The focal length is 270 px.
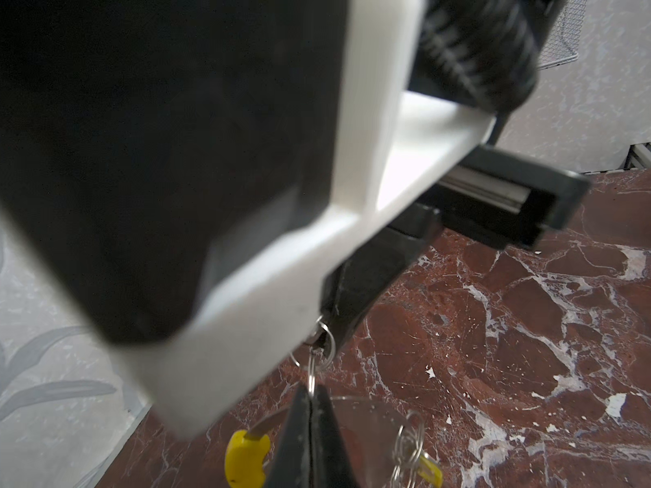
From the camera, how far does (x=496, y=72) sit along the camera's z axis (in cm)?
4.9

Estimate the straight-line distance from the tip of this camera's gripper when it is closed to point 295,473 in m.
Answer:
0.035

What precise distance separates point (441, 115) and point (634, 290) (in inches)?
17.33

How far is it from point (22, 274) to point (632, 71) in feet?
3.104

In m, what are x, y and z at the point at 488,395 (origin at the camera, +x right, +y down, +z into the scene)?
(0.173, 0.151, 0.302)

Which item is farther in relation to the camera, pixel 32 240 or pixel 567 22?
pixel 567 22

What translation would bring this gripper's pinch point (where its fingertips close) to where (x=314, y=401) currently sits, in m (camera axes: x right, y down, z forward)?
(0.002, -0.006, -0.012)

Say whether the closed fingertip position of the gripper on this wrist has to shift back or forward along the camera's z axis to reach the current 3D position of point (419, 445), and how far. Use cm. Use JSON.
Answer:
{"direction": "forward", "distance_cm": 18.2}

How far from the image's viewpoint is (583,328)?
0.325m

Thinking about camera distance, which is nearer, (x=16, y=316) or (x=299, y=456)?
(x=299, y=456)

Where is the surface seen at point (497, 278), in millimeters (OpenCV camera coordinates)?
(247, 47, 407)

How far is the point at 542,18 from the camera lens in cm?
8.0

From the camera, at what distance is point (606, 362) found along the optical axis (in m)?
0.294

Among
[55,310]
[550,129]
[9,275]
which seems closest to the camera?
[9,275]

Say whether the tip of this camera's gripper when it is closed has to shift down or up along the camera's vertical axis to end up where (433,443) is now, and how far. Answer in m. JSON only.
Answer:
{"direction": "down", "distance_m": 0.139}

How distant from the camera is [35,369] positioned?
1.088ft

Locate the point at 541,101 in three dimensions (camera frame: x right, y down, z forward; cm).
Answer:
(40.8, -25.3, 53.9)

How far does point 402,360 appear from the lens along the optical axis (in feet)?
1.173

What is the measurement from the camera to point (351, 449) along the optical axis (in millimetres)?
296

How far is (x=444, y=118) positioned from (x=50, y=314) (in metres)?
0.498

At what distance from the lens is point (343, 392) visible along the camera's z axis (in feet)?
1.141

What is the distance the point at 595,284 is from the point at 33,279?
0.712 m

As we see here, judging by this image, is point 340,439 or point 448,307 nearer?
point 340,439

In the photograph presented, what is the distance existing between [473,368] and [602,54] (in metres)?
0.536

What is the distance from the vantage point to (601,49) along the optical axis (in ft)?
1.549

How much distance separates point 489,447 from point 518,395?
60 mm

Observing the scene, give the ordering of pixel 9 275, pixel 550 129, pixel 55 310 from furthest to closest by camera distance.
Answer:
pixel 550 129 → pixel 55 310 → pixel 9 275
